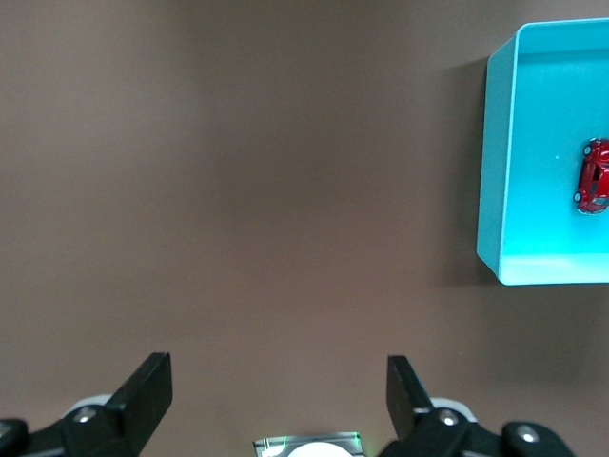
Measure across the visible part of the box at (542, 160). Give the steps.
True size ≈ 32.6 cm
Opposite edges: (542, 22), (542, 284)
Size in the image = 284 - 22 = 262 px
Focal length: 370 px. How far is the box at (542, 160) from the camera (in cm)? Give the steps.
Depth = focal length * true size / size in the image = 370 * 32.6 / 262 = 46.0 cm
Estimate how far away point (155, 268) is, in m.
0.619
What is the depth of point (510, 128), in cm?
44.8
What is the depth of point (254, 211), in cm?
58.8
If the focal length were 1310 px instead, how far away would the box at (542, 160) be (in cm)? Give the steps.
Depth = focal length * true size / size in the image = 1310 * 32.6 / 262 = 163.0 cm
